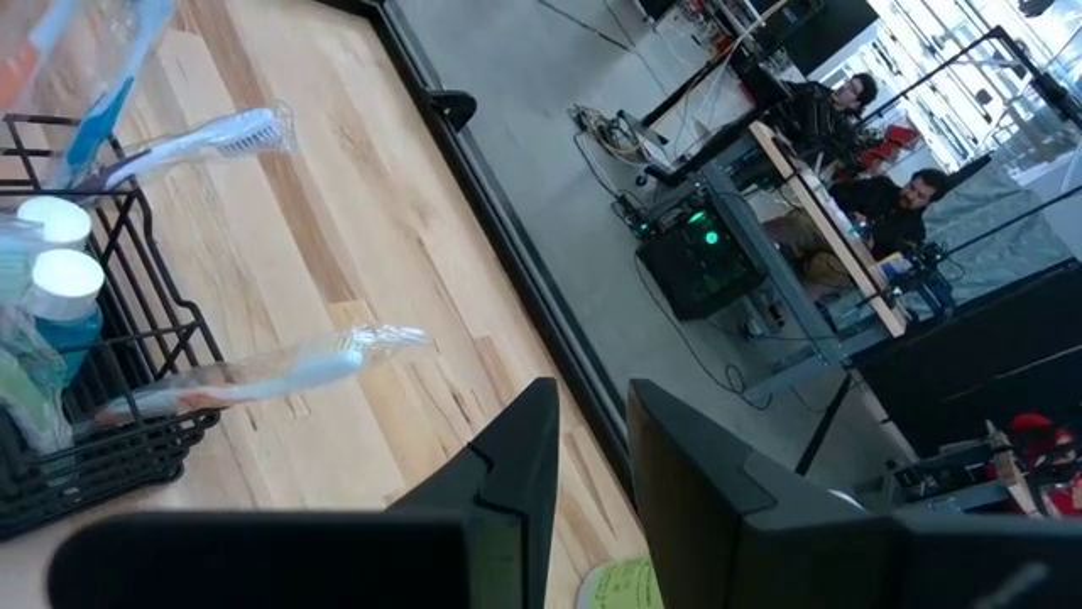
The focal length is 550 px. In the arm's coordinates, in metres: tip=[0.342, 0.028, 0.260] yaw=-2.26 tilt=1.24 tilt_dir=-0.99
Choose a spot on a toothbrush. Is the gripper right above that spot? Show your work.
Toothbrush: pixel (76, 154)
Spot straight below the gripper: below the image
Offset right in the image ≈ -0.147 m
Offset up in the image ≈ 0.165 m
Image right, in the arm's axes = (cos(yaw), sin(yaw)) = (cos(-2.26), sin(-2.26)) = (-0.636, -0.772)
Image up, in the arm's axes = (-sin(yaw), cos(yaw)) = (0.772, -0.636)
Move = offset right * image right + offset up * image up = -0.147 * (-0.636, -0.772) + 0.165 * (0.772, -0.636) = (0.221, 0.009) m
New position = tip + move = (0.342, 0.028) + (0.221, 0.009) = (0.563, 0.037) m
Length of the move = sqrt(0.221^2 + 0.009^2) = 0.221 m
Lined up (within 0.02 m)? 0.221 >= 0.02, so no
